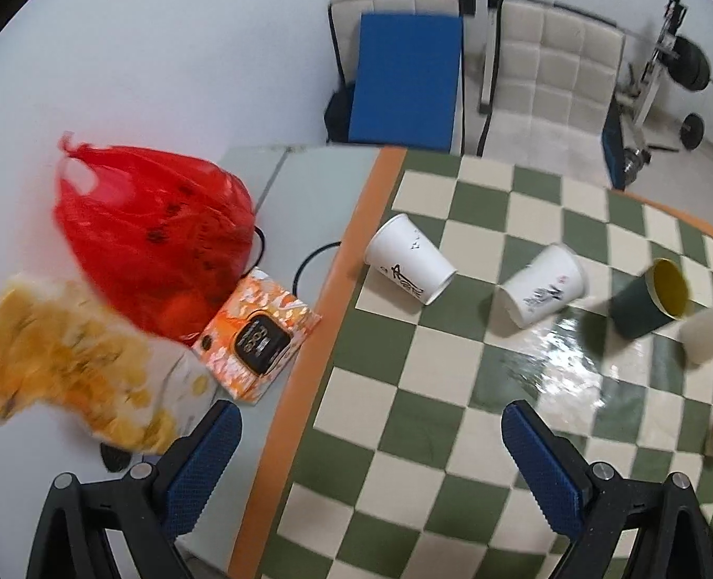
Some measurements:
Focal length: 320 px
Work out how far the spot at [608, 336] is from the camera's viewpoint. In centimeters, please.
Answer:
26.0 centimeters
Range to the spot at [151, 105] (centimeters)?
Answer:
33.9 centimeters
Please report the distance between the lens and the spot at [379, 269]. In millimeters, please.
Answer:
325 millimeters
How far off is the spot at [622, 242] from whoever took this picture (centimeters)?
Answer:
29.5 centimeters
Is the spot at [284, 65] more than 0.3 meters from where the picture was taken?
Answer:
yes
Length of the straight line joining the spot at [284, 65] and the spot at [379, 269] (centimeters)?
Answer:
58.9 centimeters
